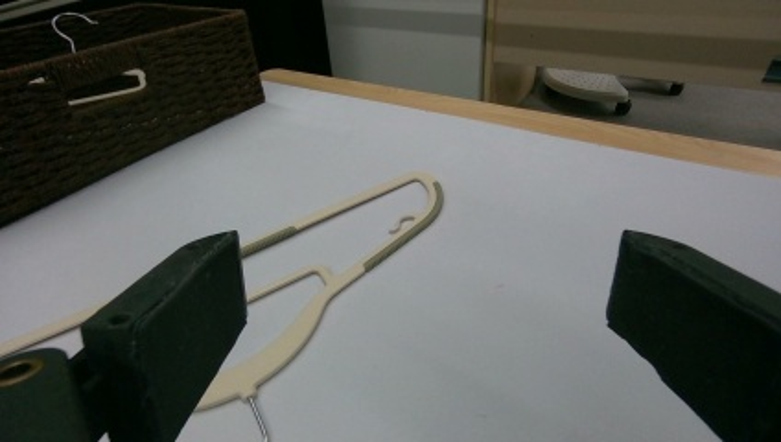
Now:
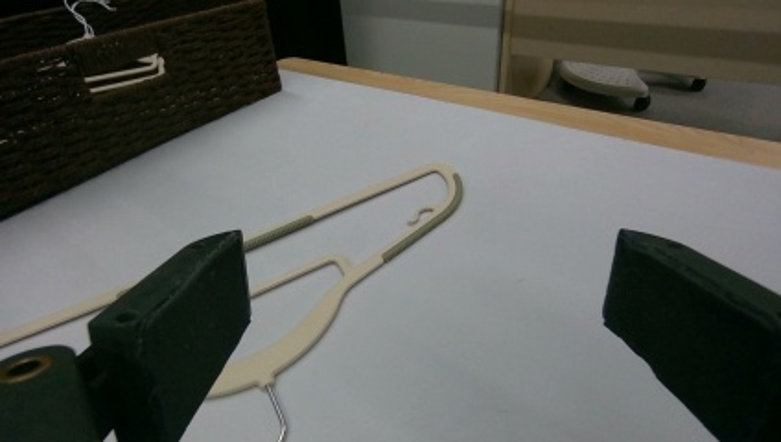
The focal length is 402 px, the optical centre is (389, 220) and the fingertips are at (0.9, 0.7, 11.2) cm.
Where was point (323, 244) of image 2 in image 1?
[305, 254]
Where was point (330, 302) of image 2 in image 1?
[313, 312]
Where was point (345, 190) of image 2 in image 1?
[327, 201]
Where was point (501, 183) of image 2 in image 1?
[482, 190]
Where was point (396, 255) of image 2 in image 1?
[378, 263]
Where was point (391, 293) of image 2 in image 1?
[373, 302]
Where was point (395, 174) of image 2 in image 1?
[376, 183]
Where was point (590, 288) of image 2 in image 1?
[581, 292]
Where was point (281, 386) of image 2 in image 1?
[263, 397]
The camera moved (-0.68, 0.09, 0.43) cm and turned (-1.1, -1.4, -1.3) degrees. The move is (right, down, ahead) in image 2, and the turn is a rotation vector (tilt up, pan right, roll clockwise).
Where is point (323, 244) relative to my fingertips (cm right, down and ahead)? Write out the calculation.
Same point in image 1: (305, 254)
Lens distortion: small
Corrected for the turn = (305, 254) rotated by (1.1, 1.4, 1.3) degrees = (315, 244)
Disparity in x = 315 − 323 = -8 px, too small to triangulate
Depth by eye ≈ 30.8 cm
Right of the camera = (x − centre x) × depth ÷ focal length = (323 − 389) × 30.8 ÷ 402 = -5.1 cm
Down from the camera = (y − centre y) × depth ÷ focal length = (244 − 220) × 30.8 ÷ 402 = 1.8 cm
Offset = (right, down, depth) − fingertips = (-5.1, 1.8, 30.8) − (0.9, 0.7, 11.2) = (-6.0, 1.1, 19.6) cm
If I closed now, would that point be between the fingertips? no
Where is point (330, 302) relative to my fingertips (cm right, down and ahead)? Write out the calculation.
Same point in image 1: (313, 312)
Lens distortion: small
Corrected for the turn = (313, 312) rotated by (1.1, 1.4, 1.3) degrees = (321, 302)
Disparity in x = 321 − 330 = -9 px, too small to triangulate
Depth by eye ≈ 26.0 cm
Right of the camera = (x − centre x) × depth ÷ focal length = (330 − 389) × 26.0 ÷ 402 = -3.8 cm
Down from the camera = (y − centre y) × depth ÷ focal length = (302 − 220) × 26.0 ÷ 402 = 5.3 cm
Offset = (right, down, depth) − fingertips = (-3.8, 5.3, 26.0) − (0.9, 0.7, 11.2) = (-4.7, 4.6, 14.8) cm
If I closed now, would that point be between the fingertips? no
